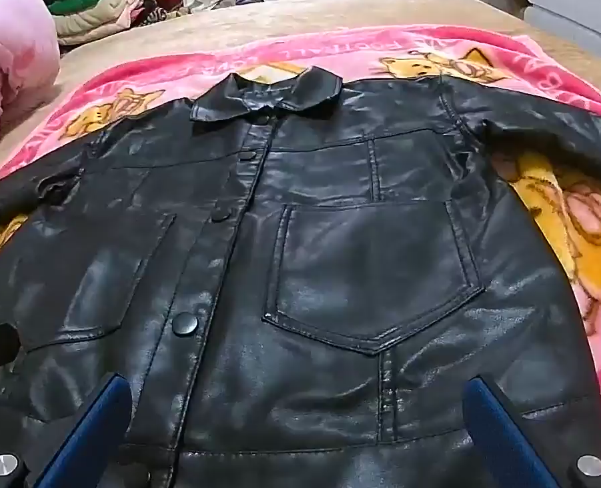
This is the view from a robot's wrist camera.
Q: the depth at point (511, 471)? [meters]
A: Somewhere near 0.077m.
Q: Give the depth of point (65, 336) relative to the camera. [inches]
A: Approximately 9.3in.
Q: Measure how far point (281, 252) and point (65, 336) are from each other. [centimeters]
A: Roughly 16.0cm in a straight line.
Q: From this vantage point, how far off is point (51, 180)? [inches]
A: It's roughly 16.2in from the lens.
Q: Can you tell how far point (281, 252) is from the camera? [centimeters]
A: It's 27.7cm away.
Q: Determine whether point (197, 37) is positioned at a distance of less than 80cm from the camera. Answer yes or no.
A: No.
